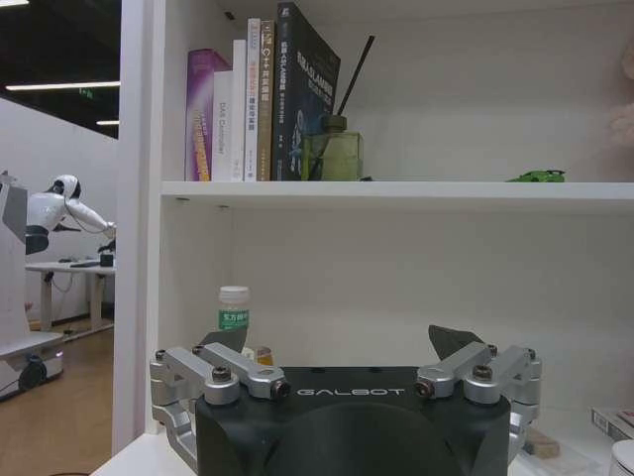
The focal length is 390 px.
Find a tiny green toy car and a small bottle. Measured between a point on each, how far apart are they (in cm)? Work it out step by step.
Tiny green toy car: pixel (536, 176), depth: about 48.5 cm
Small bottle: pixel (234, 297), depth: about 52.4 cm
Offset in the image plane: about 41.5 cm
Depth offset = 52.4 - 48.5 = 3.9 cm
Distance = sqrt(offset in the image plane^2 + depth offset^2) = sqrt(41.5^2 + 3.9^2) = 41.7 cm
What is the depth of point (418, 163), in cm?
68.7
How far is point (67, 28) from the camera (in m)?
5.50
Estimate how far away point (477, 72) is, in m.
0.67
